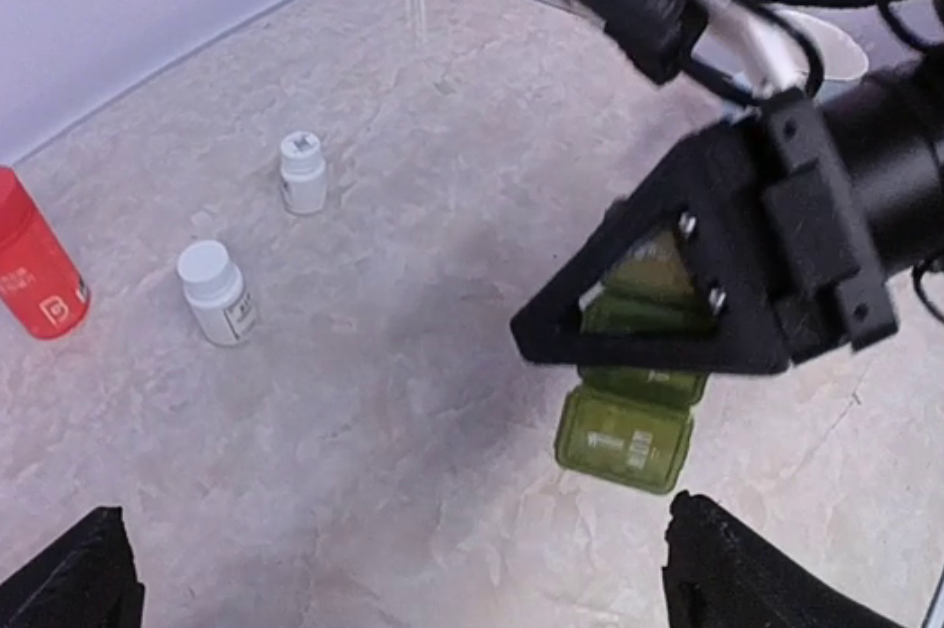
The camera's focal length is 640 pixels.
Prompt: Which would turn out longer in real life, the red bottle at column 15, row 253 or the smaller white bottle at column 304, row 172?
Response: red bottle

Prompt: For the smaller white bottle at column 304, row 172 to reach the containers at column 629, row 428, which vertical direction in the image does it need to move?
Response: down

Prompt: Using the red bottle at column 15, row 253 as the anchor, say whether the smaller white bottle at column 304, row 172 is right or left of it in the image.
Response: right

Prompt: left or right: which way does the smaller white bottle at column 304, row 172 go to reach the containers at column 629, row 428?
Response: right

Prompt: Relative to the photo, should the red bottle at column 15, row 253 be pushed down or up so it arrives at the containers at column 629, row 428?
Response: down

